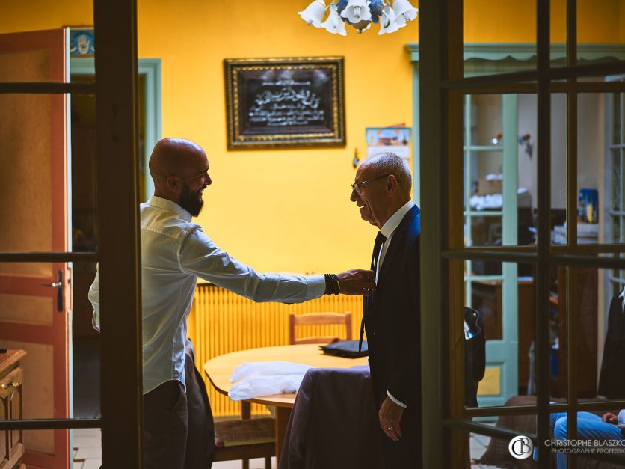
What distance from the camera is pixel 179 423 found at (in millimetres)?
2402

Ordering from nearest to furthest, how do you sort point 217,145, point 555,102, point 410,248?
point 555,102
point 410,248
point 217,145

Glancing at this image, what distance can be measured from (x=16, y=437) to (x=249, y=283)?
2.88 feet

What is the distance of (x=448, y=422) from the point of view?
1816 millimetres

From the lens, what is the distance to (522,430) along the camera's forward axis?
174 cm

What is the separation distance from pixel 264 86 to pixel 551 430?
3852 mm

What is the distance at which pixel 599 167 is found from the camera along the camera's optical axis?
184cm

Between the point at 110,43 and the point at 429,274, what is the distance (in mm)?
960

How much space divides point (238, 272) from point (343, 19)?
1.60 m

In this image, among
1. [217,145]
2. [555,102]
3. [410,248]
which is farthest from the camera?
[217,145]

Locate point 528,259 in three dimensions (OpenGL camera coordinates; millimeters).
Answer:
(488, -57, -1650)

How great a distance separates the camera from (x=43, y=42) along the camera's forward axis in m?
1.93

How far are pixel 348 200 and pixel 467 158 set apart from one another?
11.0 ft

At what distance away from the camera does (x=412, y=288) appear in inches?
87.1

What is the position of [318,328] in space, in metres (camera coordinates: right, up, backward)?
(0.04, -0.66, -5.16)

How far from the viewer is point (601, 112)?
6.10 ft

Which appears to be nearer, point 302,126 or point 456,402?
point 456,402

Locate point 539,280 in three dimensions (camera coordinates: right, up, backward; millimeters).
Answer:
(518, -104, -1670)

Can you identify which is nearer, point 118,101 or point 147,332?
point 118,101

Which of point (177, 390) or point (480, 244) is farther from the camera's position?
point (177, 390)

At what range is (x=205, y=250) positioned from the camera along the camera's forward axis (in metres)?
2.40

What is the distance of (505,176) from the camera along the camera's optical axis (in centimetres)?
476

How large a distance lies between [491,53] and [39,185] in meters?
1.22
